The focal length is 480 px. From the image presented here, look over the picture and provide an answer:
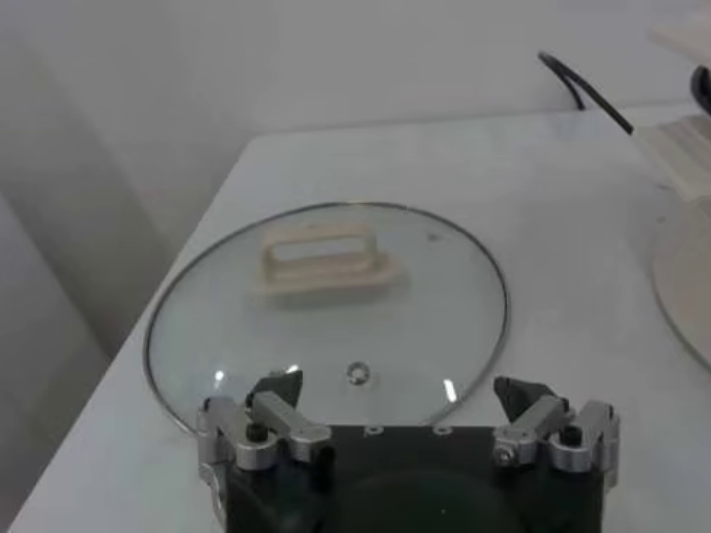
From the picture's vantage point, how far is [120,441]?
1.002ft

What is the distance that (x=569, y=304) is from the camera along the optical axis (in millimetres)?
350

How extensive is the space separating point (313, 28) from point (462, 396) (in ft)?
1.576

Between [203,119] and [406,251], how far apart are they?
395mm

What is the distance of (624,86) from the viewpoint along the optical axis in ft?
1.982

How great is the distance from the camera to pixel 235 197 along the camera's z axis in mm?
535

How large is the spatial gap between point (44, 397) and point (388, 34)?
636 millimetres

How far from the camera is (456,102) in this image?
0.626 metres

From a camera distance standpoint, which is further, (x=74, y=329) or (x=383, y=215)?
(x=74, y=329)

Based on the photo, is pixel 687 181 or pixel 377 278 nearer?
pixel 687 181

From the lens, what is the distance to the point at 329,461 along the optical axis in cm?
14.5

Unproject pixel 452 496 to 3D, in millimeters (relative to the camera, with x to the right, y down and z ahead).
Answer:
(26, 62, 127)

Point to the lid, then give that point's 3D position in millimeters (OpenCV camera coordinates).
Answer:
(330, 310), at (-18, 34, 364)

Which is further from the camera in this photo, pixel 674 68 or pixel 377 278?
pixel 674 68

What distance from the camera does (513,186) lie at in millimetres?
489

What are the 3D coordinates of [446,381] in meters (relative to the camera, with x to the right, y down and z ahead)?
(0.059, 0.073, 0.302)

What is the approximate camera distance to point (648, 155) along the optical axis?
0.258 m

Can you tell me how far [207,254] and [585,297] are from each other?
32.5 cm
